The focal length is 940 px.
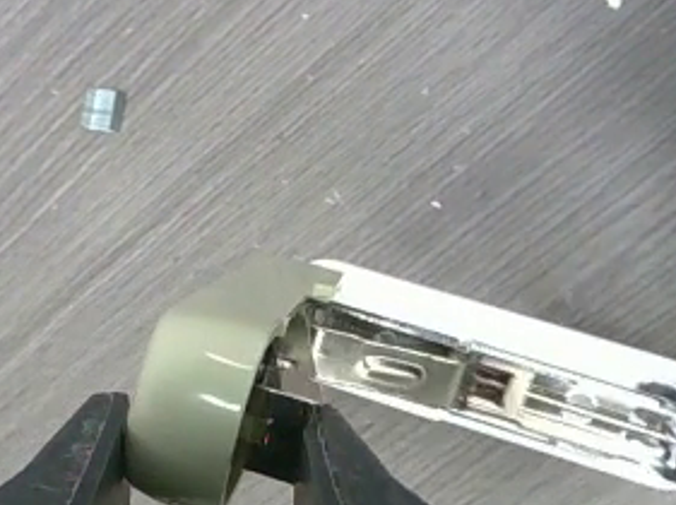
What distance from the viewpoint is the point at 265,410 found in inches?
5.25

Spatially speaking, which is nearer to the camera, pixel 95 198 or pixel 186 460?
pixel 186 460

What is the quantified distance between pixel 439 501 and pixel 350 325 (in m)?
0.111

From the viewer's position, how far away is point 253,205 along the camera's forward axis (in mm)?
322

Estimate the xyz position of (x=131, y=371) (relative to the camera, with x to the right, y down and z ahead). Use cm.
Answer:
(-7.3, 4.2, 32.7)

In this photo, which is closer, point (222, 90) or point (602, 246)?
point (602, 246)

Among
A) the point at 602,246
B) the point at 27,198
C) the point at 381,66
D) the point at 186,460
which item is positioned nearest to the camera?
the point at 186,460

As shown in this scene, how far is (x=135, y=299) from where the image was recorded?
0.329 meters

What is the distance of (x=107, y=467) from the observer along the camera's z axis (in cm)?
11.0

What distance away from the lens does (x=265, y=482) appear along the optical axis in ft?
1.027

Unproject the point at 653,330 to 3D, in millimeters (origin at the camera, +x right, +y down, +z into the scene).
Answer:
(92, 24, 291)

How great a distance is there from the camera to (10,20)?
35.0cm

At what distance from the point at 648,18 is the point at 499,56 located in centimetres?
4.4

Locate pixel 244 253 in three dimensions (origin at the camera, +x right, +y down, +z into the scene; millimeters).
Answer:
(-32, 1, 321)

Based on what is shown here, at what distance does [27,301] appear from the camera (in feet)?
1.111

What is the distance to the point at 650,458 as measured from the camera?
211 mm

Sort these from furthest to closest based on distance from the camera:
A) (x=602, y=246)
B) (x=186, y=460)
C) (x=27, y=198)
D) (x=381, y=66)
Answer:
(x=27, y=198), (x=381, y=66), (x=602, y=246), (x=186, y=460)

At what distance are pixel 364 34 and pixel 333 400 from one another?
0.395 feet

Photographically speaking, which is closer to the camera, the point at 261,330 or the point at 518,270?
the point at 261,330

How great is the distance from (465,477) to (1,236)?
7.40 inches

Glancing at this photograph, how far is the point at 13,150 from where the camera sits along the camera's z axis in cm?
34.5

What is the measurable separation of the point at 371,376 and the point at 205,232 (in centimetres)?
12.7

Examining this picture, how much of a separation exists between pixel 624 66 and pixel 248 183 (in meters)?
0.122
